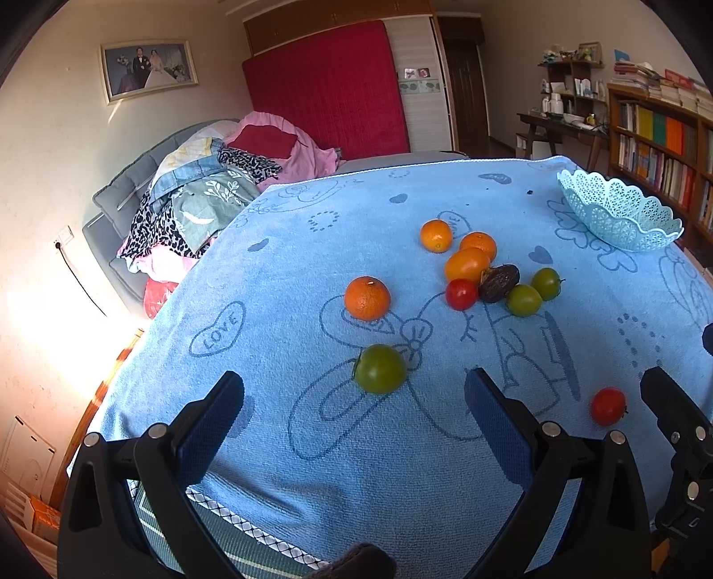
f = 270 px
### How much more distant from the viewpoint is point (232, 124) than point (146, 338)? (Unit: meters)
Looks like 1.59 m.

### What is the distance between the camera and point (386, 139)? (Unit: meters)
2.75 m or so.

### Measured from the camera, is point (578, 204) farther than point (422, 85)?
No.

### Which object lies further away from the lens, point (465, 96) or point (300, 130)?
Point (465, 96) is deeper.

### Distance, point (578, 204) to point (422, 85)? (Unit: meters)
Approximately 3.39 m.

